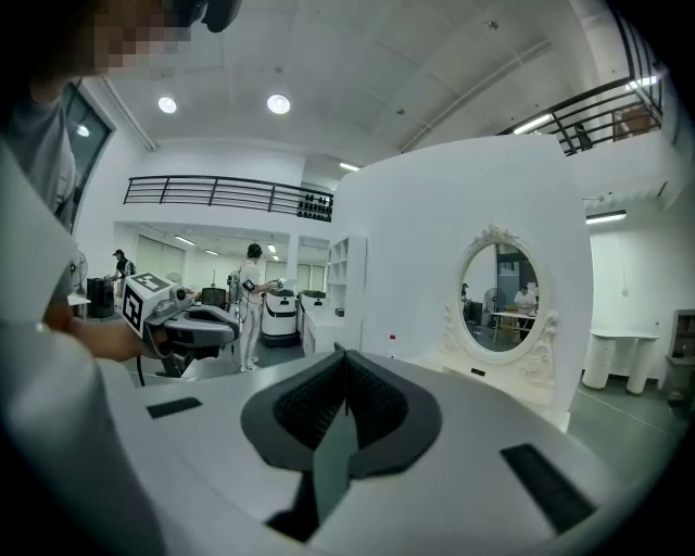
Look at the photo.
<question>Less than 2 m from the camera: is that where the spot at (340, 251) is?</question>
<answer>no</answer>
<question>What's the straight distance from the spot at (345, 377) over to the spot at (401, 378)?</question>
<answer>0.04 m</answer>
<question>distance camera the spot at (302, 161)</question>
<answer>4.29 m</answer>
<question>How far from the camera would you say the spot at (345, 377) is?</question>
<answer>0.10 m</answer>
<question>How far away from the viewer does the spot at (401, 378) sit?</question>
<answer>0.07 m</answer>
<question>Find the distance between the spot at (365, 240) and the camera.</question>
<answer>2.12 m</answer>
<question>In the actual world, the spot at (501, 286) is how far from the spot at (302, 161)?</question>
<answer>5.51 m</answer>
<question>Is the camera more than 5 m away from the spot at (263, 349)?</question>
<answer>no</answer>
